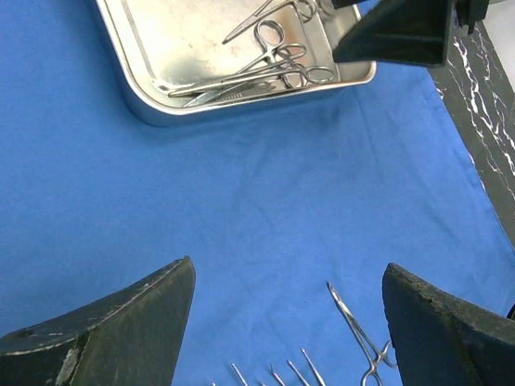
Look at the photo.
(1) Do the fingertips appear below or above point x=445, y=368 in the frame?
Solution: above
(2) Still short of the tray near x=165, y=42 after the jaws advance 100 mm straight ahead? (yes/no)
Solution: yes
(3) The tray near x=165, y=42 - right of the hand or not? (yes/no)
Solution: no
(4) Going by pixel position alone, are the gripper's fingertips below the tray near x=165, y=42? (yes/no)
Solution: yes
